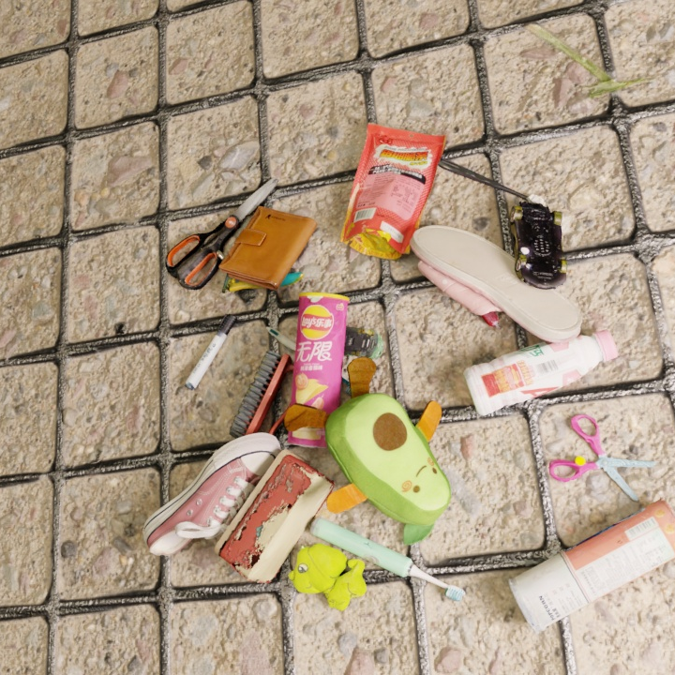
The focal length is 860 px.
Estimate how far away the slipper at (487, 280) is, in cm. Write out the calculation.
Edges: (420, 228), (579, 332)
Real size parallel to the image plane ≈ 25.9 cm
Size in pixels = √((579 - 420)² + (332 - 228)²) = 190 px
Depth = focal length × real size / size in pixels = 860 × 25.9 / 190 = 117.2 cm
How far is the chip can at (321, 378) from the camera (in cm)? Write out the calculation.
Edges: (327, 293), (308, 446)
Real size parallel to the image plane ≈ 21.5 cm
Size in pixels = √((327 - 308)² + (446 - 293)²) = 154 px
Depth = focal length × real size / size in pixels = 860 × 21.5 / 154 = 120.1 cm
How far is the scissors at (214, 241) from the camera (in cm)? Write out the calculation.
Edges: (175, 278), (275, 179)
Real size parallel to the image plane ≈ 22.3 cm
Size in pixels = √((275 - 175)² + (278 - 179)²) = 141 px
Depth = focal length × real size / size in pixels = 860 × 22.3 / 141 = 136.0 cm
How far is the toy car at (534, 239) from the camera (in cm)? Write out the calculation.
Edges: (534, 202), (542, 289)
Real size parallel to the image plane ≈ 11.9 cm
Size in pixels = √((542 - 534)² + (289 - 202)²) = 87 px
Depth = focal length × real size / size in pixels = 860 × 11.9 / 87 = 117.6 cm
